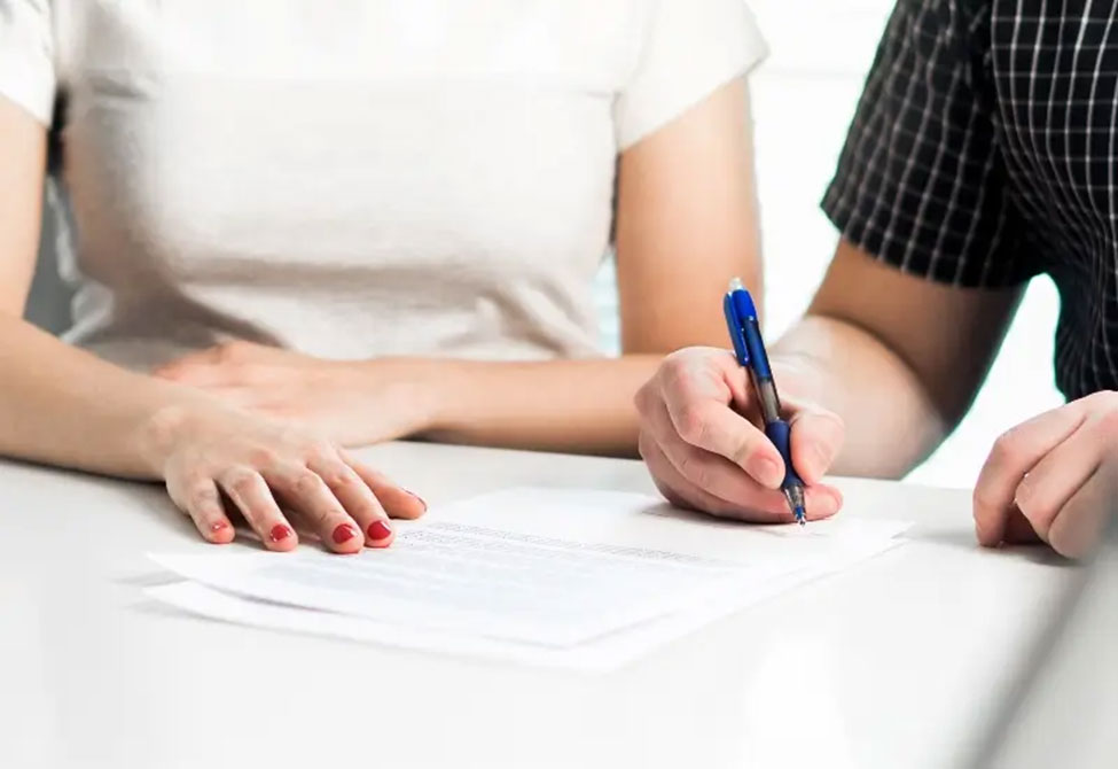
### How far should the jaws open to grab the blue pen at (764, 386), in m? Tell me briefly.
Approximately 0.011 meters.

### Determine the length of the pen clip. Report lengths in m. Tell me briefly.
My estimate is 0.040 meters.

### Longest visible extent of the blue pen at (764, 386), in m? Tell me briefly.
It comes to about 0.132 meters.

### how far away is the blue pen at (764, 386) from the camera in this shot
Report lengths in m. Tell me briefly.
1.155 meters or so.

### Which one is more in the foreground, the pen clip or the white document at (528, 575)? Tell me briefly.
The white document, by the look of it.

